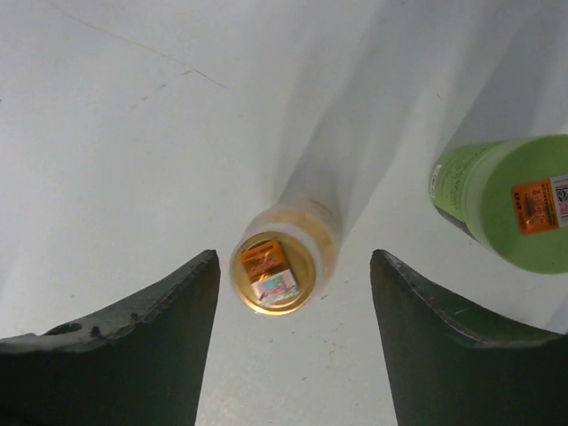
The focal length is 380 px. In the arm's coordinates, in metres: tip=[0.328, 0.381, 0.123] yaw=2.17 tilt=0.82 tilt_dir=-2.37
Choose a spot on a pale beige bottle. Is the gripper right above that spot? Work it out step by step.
Pale beige bottle: at (299, 225)
Spot straight below the gripper: (299, 253)
Offset right in the picture ≈ -0.001 m
Offset up in the picture ≈ 0.011 m
Picture right, in the arm's axes = (cos(yaw), sin(yaw)) = (cos(2.17), sin(2.17)) = (-0.564, 0.826)
Picture up, in the arm's axes = (-sin(yaw), cos(yaw)) = (-0.826, -0.564)
Move = offset right * picture right + offset up * picture up = -0.001 * (-0.564, 0.826) + 0.011 * (-0.826, -0.564) = (-0.009, -0.007) m
Target = tip + move = (0.328, 0.381) + (-0.009, -0.007) = (0.319, 0.374) m
Length of the move = sqrt((-0.009)^2 + (-0.007)^2) = 0.011 m
Lined up (within 0.02 m)? 0.011 < 0.02, so yes
